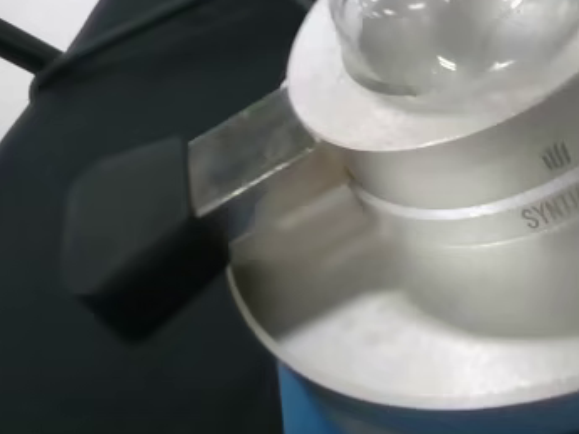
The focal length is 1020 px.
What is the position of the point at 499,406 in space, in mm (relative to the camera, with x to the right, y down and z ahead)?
(34, 31, 164)

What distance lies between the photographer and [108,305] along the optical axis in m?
0.201

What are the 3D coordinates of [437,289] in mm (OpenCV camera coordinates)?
(27, 13, 186)

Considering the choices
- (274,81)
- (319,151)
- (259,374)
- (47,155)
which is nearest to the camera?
(319,151)

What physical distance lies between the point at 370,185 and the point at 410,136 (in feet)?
0.063

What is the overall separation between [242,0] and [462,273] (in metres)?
0.347

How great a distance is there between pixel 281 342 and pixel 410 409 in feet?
0.116

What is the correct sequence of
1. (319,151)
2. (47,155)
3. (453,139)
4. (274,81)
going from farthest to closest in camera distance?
(47,155) → (274,81) → (319,151) → (453,139)

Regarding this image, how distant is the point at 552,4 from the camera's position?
0.559ft

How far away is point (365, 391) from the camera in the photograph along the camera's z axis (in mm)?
180

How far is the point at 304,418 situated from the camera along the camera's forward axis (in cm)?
23.1

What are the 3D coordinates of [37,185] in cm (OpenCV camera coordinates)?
(-12.1, -1.5, 49.6)

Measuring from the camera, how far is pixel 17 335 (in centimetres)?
42.1

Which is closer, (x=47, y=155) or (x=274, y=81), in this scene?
(x=274, y=81)

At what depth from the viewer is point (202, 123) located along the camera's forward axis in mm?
453

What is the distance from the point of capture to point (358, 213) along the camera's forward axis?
20.8 cm

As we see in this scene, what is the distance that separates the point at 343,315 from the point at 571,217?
1.83 inches

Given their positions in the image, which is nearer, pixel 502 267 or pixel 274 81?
pixel 502 267

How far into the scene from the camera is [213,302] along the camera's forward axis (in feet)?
1.205

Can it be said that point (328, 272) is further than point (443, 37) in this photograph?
Yes

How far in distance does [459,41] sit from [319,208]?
4.9 centimetres

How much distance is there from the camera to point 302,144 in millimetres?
198
